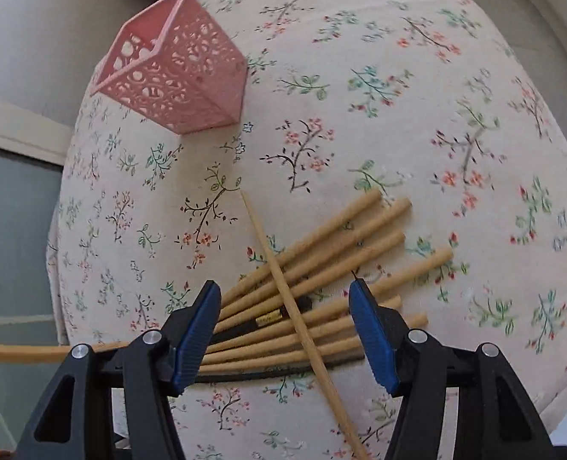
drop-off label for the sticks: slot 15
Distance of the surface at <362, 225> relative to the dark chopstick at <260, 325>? About 10.1 centimetres.
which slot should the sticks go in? slot 15
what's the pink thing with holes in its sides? a pink plastic basket
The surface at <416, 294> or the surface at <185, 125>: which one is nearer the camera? The surface at <416, 294>.
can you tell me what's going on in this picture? a black gripper is over a table with a flowery cloth, where a bunch of light and dark sticks lie near a pink basket.
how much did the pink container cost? i can't tell its price from a photo.
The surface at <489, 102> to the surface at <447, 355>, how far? About 18.0 centimetres.
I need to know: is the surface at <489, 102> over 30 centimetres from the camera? No.
